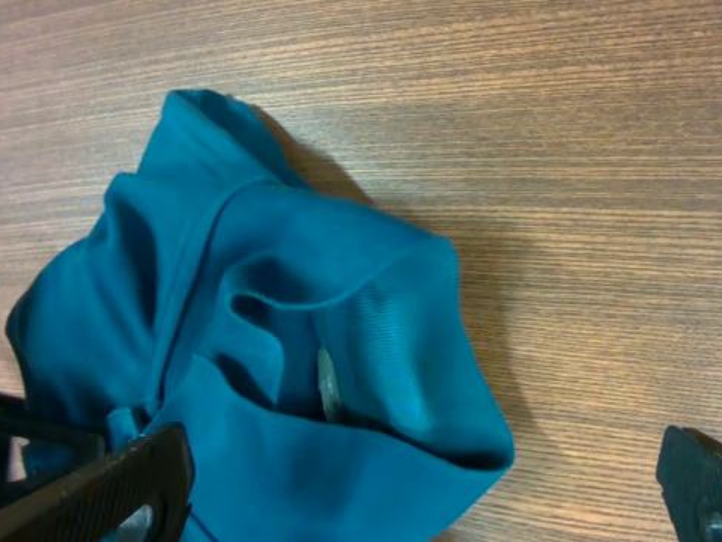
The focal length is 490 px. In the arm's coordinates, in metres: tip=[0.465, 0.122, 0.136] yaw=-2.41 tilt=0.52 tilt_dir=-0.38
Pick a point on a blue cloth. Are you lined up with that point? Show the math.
Blue cloth: at (194, 324)
Where the gripper would land: (511, 353)
Offset right in the image: about -0.134 m
Offset up in the image: about 0.014 m
Image right, in the arm's axes = (cos(yaw), sin(yaw)) = (cos(-2.41), sin(-2.41)) = (-0.744, -0.668)
Image up, in the arm's axes = (-sin(yaw), cos(yaw)) = (0.668, -0.744)
Move = offset right * image right + offset up * image up = -0.134 * (-0.744, -0.668) + 0.014 * (0.668, -0.744) = (0.109, 0.079) m
Target = tip + move = (0.465, 0.122) + (0.109, 0.079) = (0.574, 0.201) m
Distance to move = sqrt(0.109^2 + 0.079^2) = 0.135 m
Lined up (within 0.02 m)? 0.135 >= 0.02, so no
